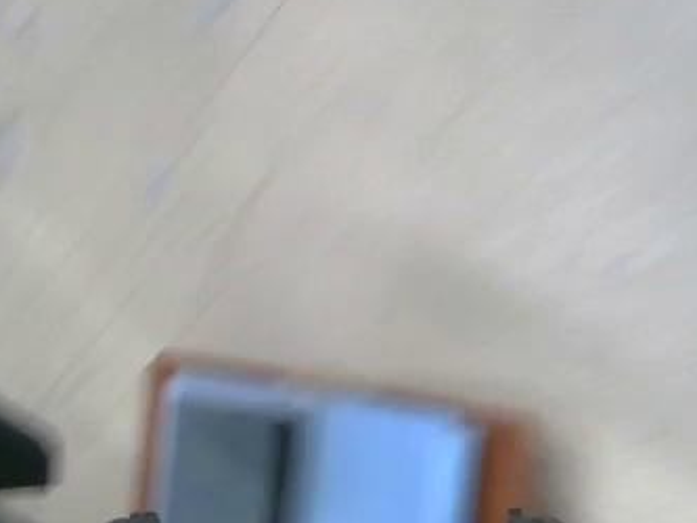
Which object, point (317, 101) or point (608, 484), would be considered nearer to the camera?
point (608, 484)

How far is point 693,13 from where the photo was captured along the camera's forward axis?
236mm

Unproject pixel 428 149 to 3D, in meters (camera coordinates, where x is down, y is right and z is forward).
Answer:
(-0.033, 0.024, 0.278)

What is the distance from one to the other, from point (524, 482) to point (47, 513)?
0.706 ft

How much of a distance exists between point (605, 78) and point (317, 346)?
118mm

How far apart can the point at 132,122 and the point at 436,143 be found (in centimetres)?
13.9

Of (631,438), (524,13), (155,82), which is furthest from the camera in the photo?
(155,82)

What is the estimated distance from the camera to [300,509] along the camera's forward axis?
0.273 meters

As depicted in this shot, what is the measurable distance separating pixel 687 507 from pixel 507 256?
8.2 centimetres

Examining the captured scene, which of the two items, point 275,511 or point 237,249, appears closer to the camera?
point 275,511

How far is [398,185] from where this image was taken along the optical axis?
0.926 feet

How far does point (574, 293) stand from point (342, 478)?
0.280 ft

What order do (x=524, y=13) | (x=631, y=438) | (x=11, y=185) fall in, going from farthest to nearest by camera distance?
(x=11, y=185) > (x=524, y=13) > (x=631, y=438)

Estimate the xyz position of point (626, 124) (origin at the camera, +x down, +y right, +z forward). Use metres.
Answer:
(-0.036, 0.073, 0.242)

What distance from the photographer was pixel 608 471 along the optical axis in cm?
23.2

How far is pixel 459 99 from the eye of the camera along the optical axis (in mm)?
273

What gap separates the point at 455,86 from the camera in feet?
0.903

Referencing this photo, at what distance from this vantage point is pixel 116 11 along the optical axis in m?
0.375

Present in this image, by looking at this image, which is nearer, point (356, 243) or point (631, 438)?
point (631, 438)

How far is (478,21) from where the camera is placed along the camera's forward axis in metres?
0.273

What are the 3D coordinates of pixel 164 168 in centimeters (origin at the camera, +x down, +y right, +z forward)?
(-3.4, -6.9, 34.6)

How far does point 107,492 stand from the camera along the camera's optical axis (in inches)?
13.42

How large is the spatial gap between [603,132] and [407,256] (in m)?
0.068
